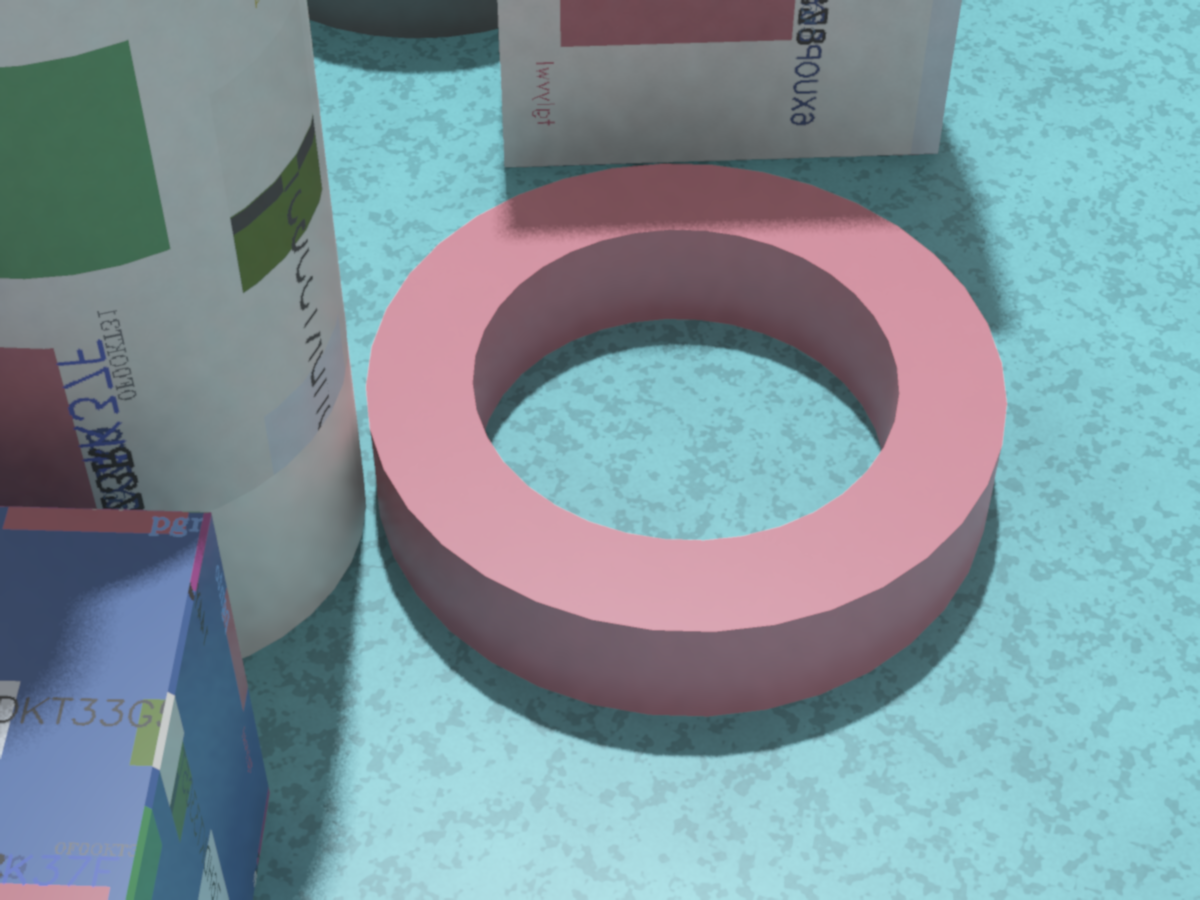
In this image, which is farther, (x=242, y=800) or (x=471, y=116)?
(x=471, y=116)

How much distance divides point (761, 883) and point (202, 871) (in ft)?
0.303

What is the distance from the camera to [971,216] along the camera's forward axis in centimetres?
44.5

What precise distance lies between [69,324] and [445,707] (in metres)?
0.100

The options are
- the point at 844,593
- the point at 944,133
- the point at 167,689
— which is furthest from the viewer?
the point at 944,133

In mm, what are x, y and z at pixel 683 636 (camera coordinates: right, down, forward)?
(13, 30, 345)

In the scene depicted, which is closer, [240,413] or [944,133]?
[240,413]

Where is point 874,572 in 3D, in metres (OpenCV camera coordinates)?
(0.045, 0.020, 0.352)

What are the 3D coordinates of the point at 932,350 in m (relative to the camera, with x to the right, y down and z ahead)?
(0.060, -0.018, 0.386)

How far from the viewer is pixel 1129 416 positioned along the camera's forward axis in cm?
40.8

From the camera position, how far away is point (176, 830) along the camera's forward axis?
0.918 feet

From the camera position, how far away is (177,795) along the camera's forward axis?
0.280m

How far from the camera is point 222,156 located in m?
0.295

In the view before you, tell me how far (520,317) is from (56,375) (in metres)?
0.115

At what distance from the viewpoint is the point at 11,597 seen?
0.286 meters

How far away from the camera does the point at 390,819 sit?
0.349m

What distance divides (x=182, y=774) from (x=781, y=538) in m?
0.117

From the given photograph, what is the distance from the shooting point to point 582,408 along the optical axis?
409mm

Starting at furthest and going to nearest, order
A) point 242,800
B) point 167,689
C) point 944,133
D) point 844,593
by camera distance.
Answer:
1. point 944,133
2. point 844,593
3. point 242,800
4. point 167,689

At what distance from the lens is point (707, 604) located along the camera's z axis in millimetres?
348

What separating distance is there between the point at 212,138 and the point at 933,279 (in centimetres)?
15.7

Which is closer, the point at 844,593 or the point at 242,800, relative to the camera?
the point at 242,800

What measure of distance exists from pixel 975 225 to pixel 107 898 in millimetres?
252
